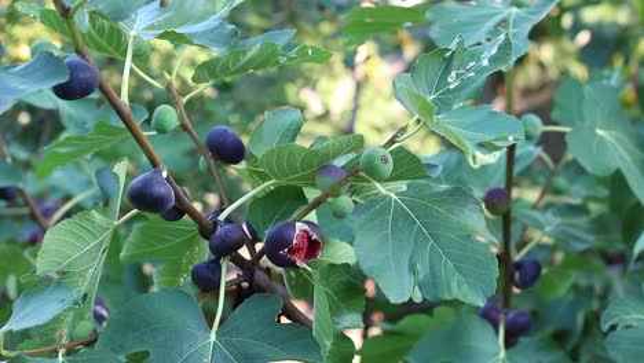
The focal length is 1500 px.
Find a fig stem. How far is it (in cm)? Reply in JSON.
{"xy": [509, 195], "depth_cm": 133.9}
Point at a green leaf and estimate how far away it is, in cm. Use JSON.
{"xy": [425, 244], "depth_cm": 105.5}
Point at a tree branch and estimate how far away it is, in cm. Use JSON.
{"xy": [198, 143], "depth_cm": 112.9}
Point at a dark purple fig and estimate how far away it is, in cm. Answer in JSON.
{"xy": [293, 244], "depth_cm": 103.8}
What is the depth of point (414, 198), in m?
1.064
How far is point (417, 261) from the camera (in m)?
1.050
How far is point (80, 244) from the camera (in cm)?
106.1
